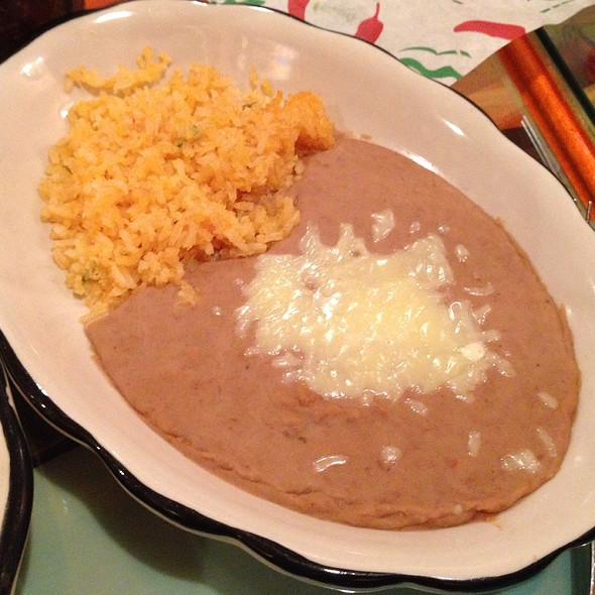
Let me know the depth of the melted white cheese. Spell it out. Thirty-three centimetres.
is the camera less than 48 centimetres away from the refried beans Yes.
Give me the depth of the spot at pixel x=434, y=221. Spell it out. Thirty-seven centimetres.
If you measured from the camera, would the spot at pixel x=185, y=198 or the spot at pixel x=512, y=75 be closer? The spot at pixel x=185, y=198.
Find the real distance, not the image one, between the refried beans at x=380, y=429 and the melted white cheese at x=364, y=320. Spell it out. Four centimetres.
Could you tell me how far apart the spot at pixel x=185, y=198 and the spot at pixel x=512, y=75 really are? Spell it out. Eighteen centimetres.
Estimate the distance from the camera to the yellow mexican rice. Spell it out. Thirty-six centimetres.
